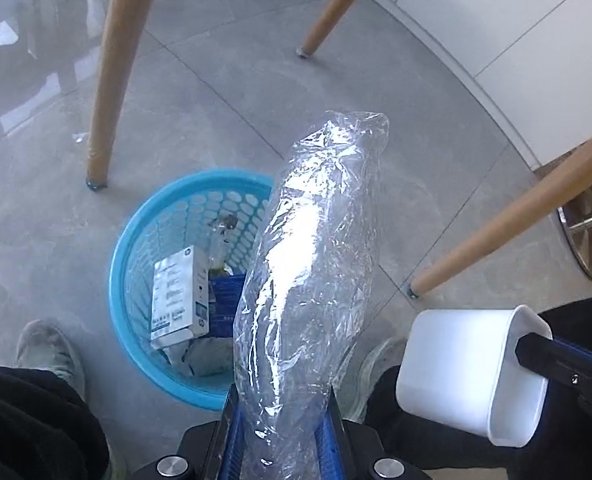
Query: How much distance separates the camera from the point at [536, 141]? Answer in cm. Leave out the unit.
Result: 109.6
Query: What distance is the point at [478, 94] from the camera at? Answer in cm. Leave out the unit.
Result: 116.2
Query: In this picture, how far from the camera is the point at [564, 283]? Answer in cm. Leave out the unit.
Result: 104.1
